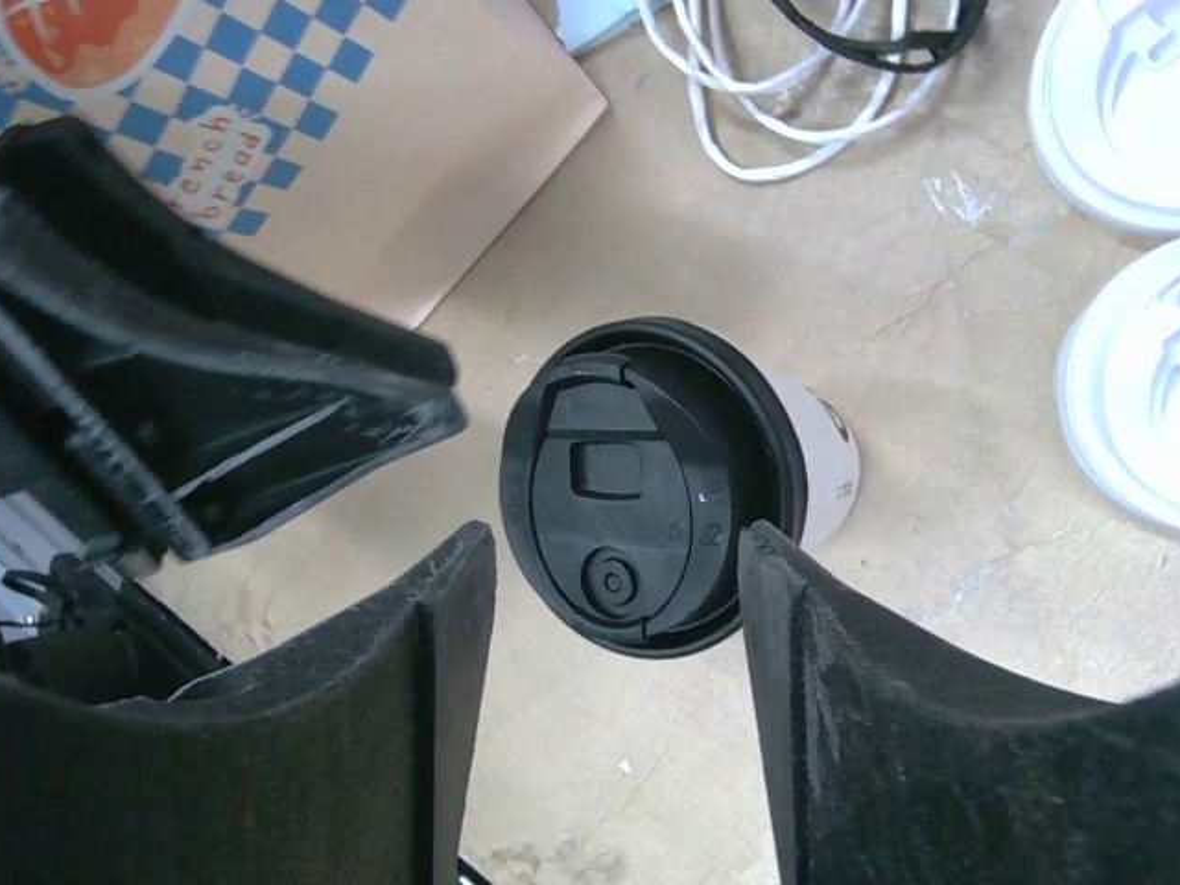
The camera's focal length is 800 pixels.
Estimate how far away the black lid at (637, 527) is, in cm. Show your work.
Actual size ≈ 7.6 cm
Edges: (637, 345), (637, 655)
Size in the image = 655 - 345 = 310 px
Distance = focal length · actual size / size in the image = 800 · 7.6 / 310 = 19.6 cm
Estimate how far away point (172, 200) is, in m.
0.262
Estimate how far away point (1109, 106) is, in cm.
22.7
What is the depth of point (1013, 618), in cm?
27.0
